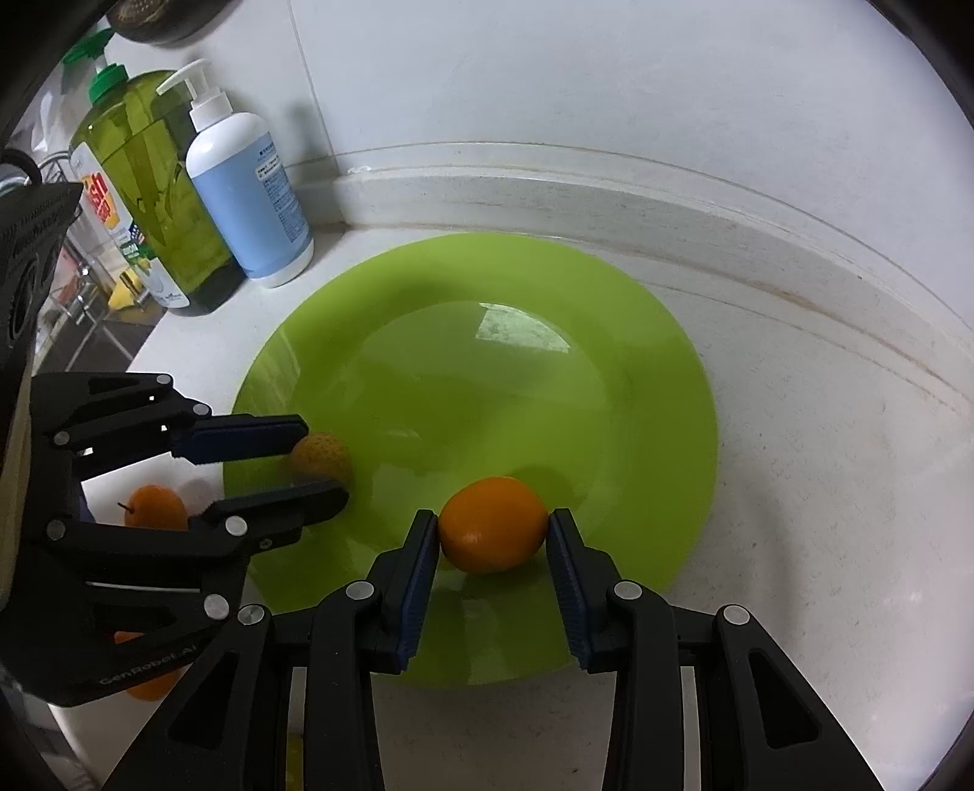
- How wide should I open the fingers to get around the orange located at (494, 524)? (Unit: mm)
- My estimate is 35 mm.
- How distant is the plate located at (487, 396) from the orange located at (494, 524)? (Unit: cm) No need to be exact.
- Roughly 7 cm in a straight line.
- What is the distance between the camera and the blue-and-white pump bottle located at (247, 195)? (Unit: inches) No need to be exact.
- 6 in, roughly.
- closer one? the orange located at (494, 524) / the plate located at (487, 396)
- Looks like the orange.
